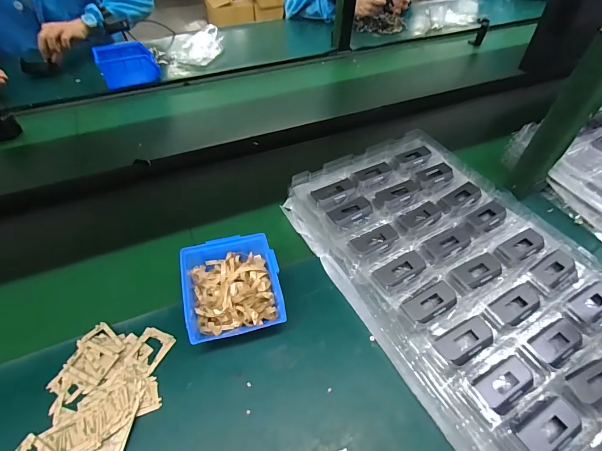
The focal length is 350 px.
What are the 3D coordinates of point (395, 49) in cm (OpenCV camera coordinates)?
(31.4, -58.7, 117.1)

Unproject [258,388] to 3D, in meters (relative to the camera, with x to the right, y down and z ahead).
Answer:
(-0.053, 0.203, 0.437)

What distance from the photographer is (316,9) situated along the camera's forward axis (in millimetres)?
1202

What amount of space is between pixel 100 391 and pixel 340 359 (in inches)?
11.59

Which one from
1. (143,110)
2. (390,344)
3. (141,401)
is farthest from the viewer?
(143,110)

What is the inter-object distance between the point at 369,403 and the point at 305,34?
1.261 metres

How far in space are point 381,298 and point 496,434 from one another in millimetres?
190

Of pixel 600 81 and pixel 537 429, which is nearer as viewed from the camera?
pixel 537 429

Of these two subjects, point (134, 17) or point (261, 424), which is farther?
point (134, 17)

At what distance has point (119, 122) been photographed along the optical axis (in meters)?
0.829

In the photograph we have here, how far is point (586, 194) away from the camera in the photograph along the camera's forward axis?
2.010 feet

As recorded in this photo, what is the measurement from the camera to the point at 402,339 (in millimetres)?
461

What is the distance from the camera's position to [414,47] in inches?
47.47

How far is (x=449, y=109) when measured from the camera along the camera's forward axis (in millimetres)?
930

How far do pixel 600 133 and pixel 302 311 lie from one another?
686mm

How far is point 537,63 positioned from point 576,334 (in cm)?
75.4

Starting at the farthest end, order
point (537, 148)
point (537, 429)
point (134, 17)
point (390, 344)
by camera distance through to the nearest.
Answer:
point (134, 17) → point (537, 148) → point (390, 344) → point (537, 429)

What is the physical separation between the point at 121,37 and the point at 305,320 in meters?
1.283

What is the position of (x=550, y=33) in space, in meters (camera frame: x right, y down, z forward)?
(0.602, -0.465, 0.851)

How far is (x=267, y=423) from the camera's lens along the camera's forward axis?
1.358ft

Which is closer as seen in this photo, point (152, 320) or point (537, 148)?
point (152, 320)

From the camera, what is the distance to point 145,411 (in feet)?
1.349

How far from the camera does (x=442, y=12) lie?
119.7cm
